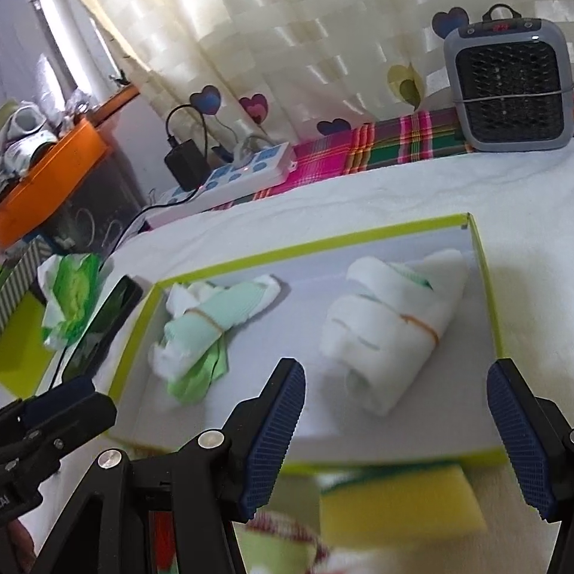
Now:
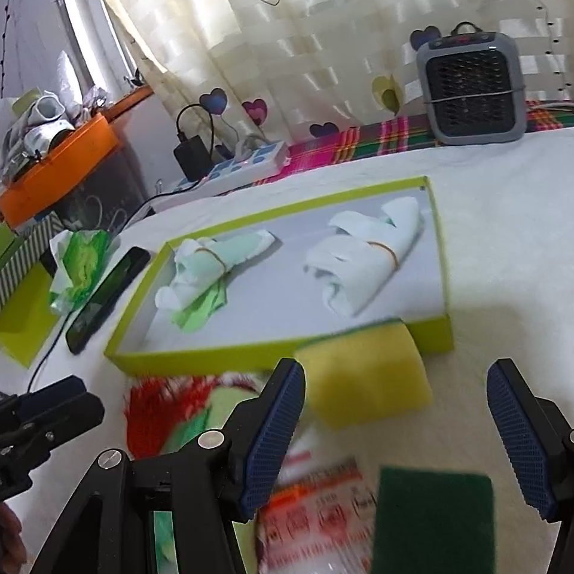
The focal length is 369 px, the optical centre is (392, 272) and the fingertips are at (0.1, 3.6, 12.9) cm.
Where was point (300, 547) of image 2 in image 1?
out of view
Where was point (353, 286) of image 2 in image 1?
[385, 383]
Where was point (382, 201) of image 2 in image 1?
[413, 244]
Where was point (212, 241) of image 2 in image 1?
[208, 287]
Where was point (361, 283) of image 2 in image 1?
[394, 377]
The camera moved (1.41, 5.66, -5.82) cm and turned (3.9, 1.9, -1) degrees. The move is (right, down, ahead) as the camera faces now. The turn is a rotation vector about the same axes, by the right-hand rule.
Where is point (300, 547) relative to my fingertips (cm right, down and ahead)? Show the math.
Same point in image 1: out of view, so can't triangulate
Estimated depth ≈ 12.9 cm
Right of the camera ≈ -4.2 cm
Down from the camera ≈ 12.5 cm
Offset = (right, down, depth) - fingertips = (-4.2, 12.5, 12.9) - (0.1, 3.6, 12.9) = (-4.3, 8.9, 0.0) cm
If I closed now, would that point be between the fingertips? no
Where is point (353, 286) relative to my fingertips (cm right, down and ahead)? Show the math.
Same point in image 1: (385, 383)
Lens distortion: small
Corrected for the turn = (385, 383) rotated by (-3.9, -1.9, 1) degrees = (370, 411)
Disparity in y = 411 - 286 = 125 px
Pixels from centre = 411 - 272 = 139 px
Depth = (focal length * move down - pixels from centre * move ahead) / disparity = (369 * 5.66 - 139 * (-5.82)) / 125 = (2088.54 - (-808.98)) / 125 = 2897.52 / 125 = 23.2 cm
Right of the camera = (x - centre x) * depth / focal length = (353 - 392) * 23.2 / 369 = -2.5 cm
Down from the camera = (y - centre y) * depth / focal length = (286 - 272) * 23.2 / 369 = 0.9 cm
Offset = (right, down, depth) - fingertips = (-2.5, 0.9, 23.2) - (0.1, 3.6, 12.9) = (-2.6, -2.7, 10.3) cm
If I closed now, would that point be between the fingertips? no
